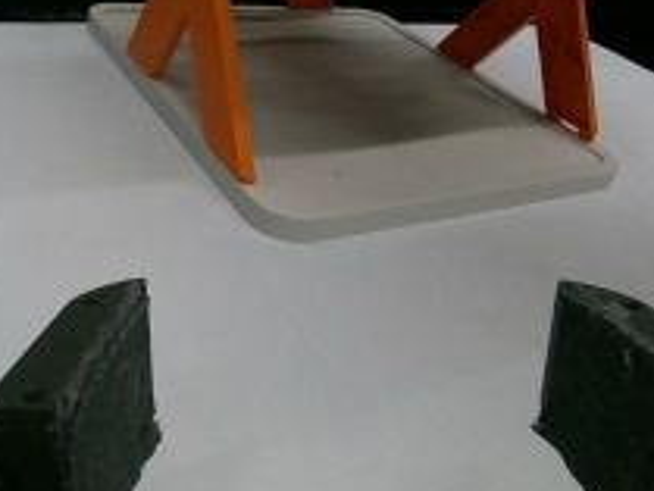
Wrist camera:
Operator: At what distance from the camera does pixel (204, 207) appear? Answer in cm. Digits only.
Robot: 29.2
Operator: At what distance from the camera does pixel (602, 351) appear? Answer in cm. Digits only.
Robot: 9.1
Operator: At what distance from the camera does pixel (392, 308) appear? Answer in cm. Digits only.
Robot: 26.2
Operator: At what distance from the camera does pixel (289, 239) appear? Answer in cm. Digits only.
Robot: 28.3
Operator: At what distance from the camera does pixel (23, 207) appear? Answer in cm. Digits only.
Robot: 26.4
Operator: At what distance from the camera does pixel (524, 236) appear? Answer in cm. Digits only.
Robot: 33.1
